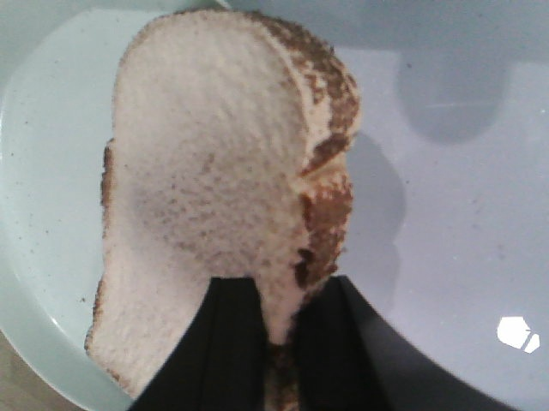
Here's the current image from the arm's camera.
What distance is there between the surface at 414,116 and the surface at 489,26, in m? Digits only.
0.032
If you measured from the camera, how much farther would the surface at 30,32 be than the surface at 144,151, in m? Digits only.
0.051
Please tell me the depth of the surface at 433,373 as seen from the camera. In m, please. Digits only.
0.077
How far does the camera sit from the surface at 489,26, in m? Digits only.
0.123
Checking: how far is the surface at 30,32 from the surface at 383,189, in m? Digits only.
0.168
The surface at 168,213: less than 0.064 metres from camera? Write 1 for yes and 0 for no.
0
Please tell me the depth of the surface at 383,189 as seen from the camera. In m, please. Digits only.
0.142
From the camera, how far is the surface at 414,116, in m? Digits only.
0.135
